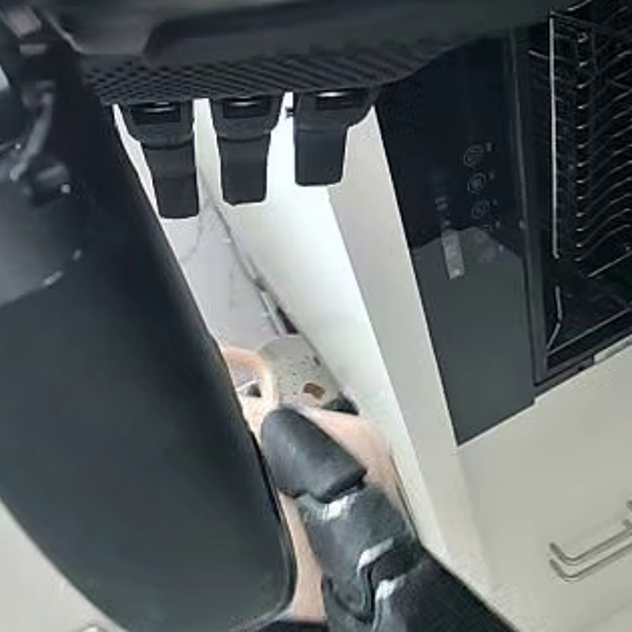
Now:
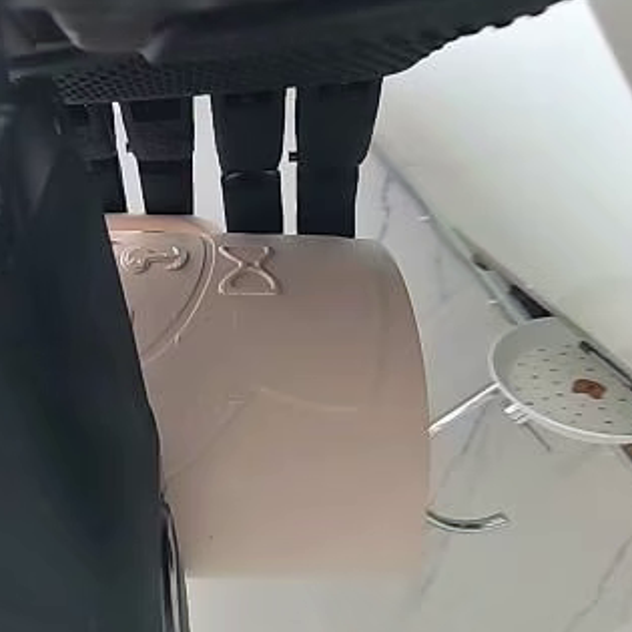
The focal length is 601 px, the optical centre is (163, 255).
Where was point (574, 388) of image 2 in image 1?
[305, 389]
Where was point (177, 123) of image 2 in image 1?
on the gripper
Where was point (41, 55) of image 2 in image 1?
on the gripper
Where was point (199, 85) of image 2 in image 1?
on the gripper
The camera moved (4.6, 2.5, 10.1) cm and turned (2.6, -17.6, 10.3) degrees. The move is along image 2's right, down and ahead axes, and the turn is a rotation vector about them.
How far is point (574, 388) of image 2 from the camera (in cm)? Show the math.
Match in image 1: (305, 389)
Lens distortion: small
With the camera's turn undone = (305, 389) rotated by (-2.6, 17.6, -10.3) degrees = (554, 389)
Parallax in x = 554 - 574 = -20 px
Pixels from centre = 554 - 163 = 391 px
Depth = (focal length * move right - pixels from centre * move ahead) / parallax = (601 * 4.6 - 391 * 10.1) / (-20) = (2764.6 - 3949.1) / (-20) = -1184.5 / (-20) = 59.2 cm
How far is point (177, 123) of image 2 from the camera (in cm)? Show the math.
Match in image 1: it moves with the camera, so can't triangulate
Depth: about 13.2 cm
